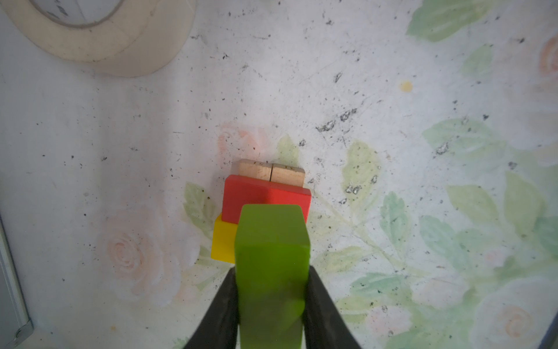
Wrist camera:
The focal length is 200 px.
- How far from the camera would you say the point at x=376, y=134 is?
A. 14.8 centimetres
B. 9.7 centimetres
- A
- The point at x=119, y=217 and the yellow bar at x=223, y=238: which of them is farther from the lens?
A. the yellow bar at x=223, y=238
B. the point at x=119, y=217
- B
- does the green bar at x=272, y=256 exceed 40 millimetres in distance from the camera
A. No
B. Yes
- B
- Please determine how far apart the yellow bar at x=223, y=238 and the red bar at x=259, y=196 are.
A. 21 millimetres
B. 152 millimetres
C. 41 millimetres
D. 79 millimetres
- C
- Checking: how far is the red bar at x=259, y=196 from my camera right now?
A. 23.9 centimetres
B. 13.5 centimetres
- B
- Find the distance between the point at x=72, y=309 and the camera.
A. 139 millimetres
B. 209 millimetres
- B
